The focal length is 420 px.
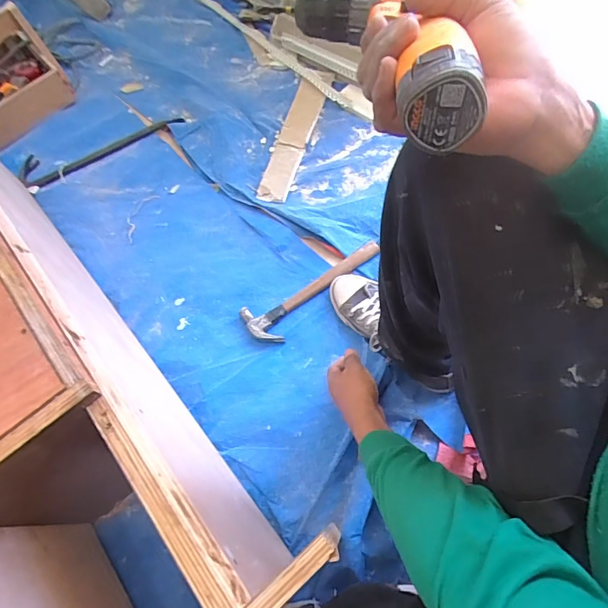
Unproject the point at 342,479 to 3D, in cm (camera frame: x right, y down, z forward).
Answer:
(6.4, 29.3, 70.3)

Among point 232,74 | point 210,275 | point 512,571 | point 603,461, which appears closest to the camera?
point 512,571

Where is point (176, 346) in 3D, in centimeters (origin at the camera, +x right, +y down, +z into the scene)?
(-25.3, 8.4, 83.7)

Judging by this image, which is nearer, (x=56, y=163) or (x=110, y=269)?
(x=110, y=269)

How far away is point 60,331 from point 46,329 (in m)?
0.015

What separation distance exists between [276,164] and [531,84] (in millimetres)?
776

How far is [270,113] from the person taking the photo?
107.8cm

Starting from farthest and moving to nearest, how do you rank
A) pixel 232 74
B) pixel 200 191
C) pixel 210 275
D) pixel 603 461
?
pixel 232 74
pixel 200 191
pixel 210 275
pixel 603 461

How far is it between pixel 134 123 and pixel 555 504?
46.98 inches

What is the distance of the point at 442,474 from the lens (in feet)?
1.334

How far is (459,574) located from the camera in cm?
29.8

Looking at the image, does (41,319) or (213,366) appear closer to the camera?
(41,319)

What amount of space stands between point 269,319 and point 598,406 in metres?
0.585

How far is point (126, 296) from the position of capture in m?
0.894

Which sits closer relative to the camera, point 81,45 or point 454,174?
point 454,174

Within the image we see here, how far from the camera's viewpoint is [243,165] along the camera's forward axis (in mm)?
1014

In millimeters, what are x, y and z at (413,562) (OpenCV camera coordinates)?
(89, 212, 344)

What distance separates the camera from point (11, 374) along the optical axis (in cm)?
47.3

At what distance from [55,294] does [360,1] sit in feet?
1.556

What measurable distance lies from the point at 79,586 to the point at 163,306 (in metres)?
0.487

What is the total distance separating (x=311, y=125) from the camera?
1071mm

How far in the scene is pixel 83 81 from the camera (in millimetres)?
1185

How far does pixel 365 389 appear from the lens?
0.558 m
